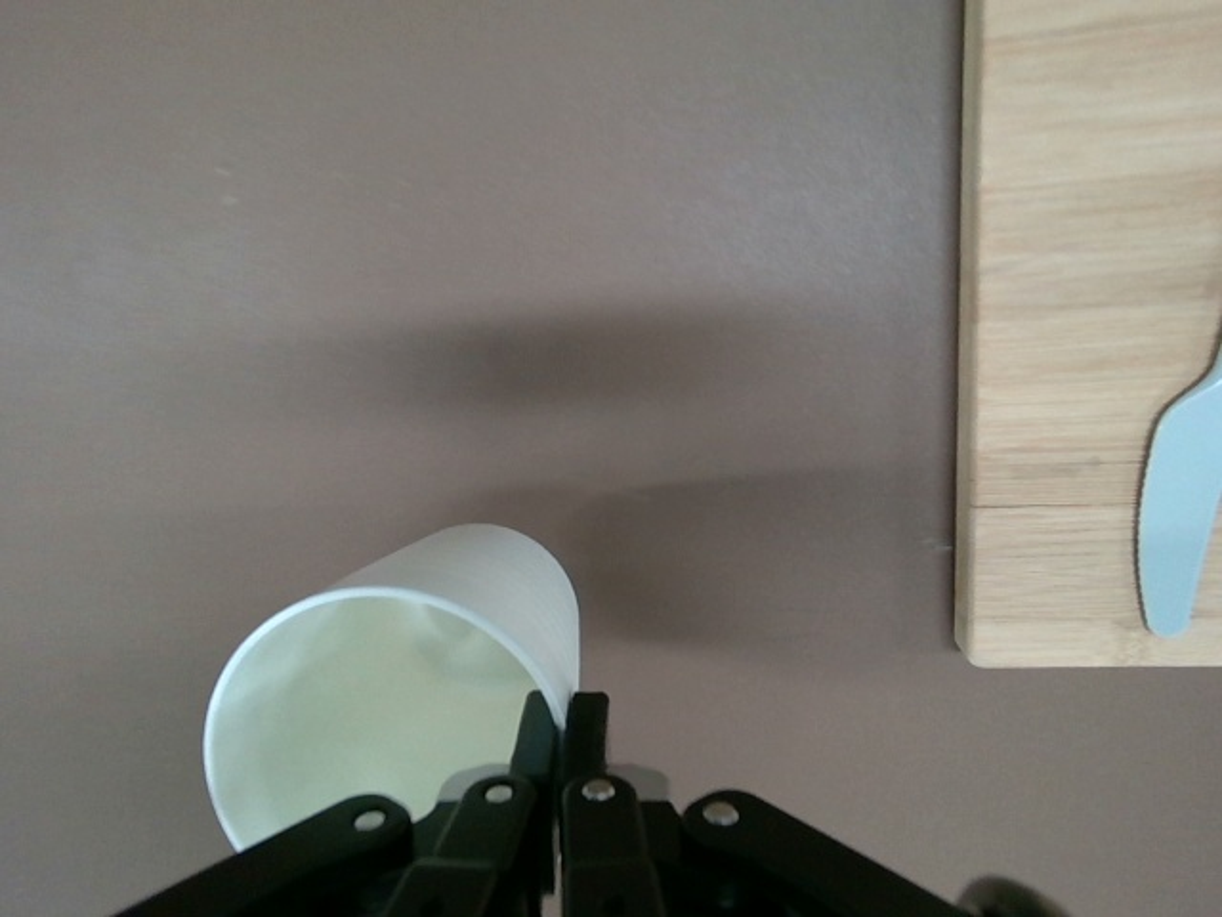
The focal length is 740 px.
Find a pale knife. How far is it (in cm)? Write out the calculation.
Pixel: (1173, 516)
Edge pixels: (1160, 634), (1196, 382)
Apparent size = √((1196 - 1160)² + (634 - 382)²) = 255 px
Real size ≈ 7.9 cm
Depth = focal length · real size / apparent size = 740 · 7.9 / 255 = 22.9 cm
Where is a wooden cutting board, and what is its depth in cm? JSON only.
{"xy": [1089, 327], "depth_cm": 21.5}
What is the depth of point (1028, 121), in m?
0.207
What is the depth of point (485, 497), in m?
0.263
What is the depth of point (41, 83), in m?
0.250
